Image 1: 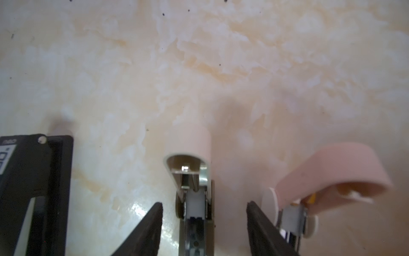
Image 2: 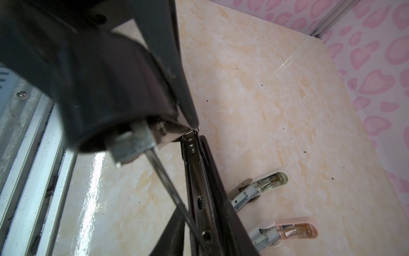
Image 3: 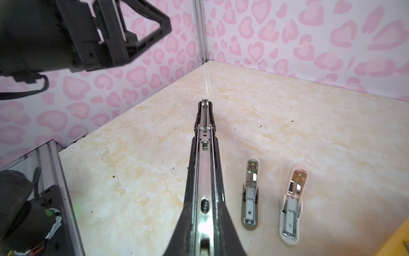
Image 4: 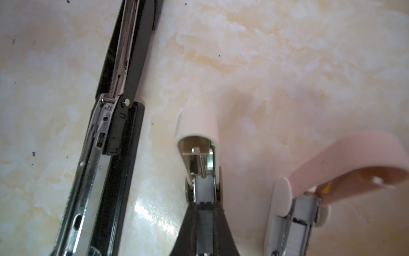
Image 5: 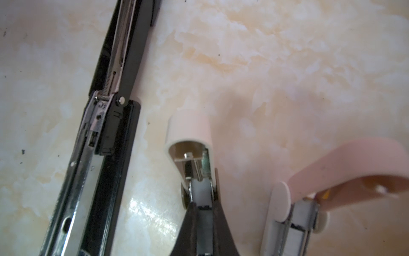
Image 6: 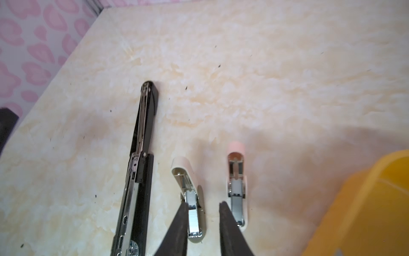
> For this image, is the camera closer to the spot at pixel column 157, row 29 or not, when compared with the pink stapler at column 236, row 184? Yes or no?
no
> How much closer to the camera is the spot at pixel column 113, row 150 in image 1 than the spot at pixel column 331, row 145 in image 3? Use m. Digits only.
0.182
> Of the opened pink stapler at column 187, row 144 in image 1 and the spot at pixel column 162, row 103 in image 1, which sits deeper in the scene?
spot at pixel column 162, row 103 in image 1
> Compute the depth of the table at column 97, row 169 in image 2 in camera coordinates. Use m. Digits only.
0.200
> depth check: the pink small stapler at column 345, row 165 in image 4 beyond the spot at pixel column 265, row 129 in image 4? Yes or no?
no
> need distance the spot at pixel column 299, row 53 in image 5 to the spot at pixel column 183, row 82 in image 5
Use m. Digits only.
0.111
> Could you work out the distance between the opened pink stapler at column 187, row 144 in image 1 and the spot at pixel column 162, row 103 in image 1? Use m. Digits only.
0.087
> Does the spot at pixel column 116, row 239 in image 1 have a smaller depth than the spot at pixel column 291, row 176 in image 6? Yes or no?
yes
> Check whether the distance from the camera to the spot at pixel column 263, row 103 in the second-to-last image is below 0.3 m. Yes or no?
yes
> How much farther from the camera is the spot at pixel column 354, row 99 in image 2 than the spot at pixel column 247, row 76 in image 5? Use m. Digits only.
0.354
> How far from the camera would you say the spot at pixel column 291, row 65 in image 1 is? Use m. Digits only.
0.134
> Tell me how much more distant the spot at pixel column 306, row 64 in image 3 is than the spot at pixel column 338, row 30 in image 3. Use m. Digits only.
0.094
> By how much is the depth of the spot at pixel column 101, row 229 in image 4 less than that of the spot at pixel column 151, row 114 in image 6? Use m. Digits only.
0.154
